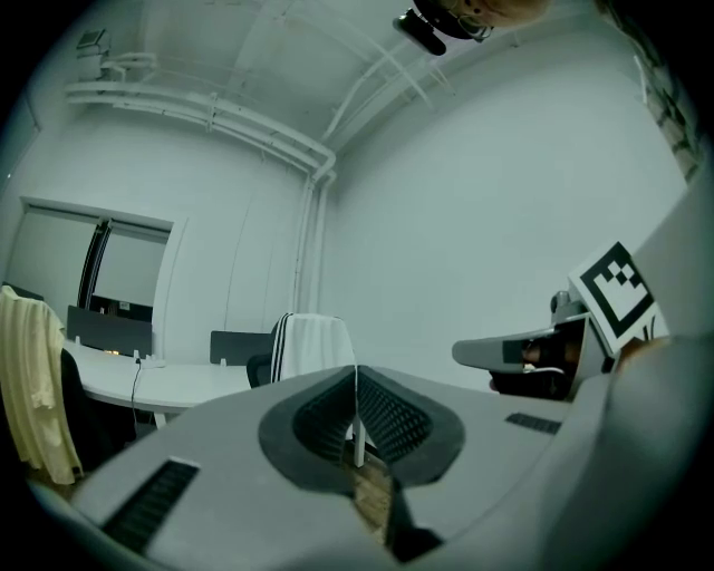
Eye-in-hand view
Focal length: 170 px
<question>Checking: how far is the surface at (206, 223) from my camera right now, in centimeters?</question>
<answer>Roughly 106.4 cm</answer>
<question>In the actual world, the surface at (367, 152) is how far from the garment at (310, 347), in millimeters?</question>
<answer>Roughly 2256 mm</answer>
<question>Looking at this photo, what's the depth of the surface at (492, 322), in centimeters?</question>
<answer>Roughly 70.7 cm</answer>
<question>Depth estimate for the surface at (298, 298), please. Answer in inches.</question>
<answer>Roughly 60.9 in</answer>
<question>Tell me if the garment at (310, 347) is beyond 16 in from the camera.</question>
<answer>Yes</answer>
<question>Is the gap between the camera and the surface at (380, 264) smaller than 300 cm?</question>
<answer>Yes</answer>
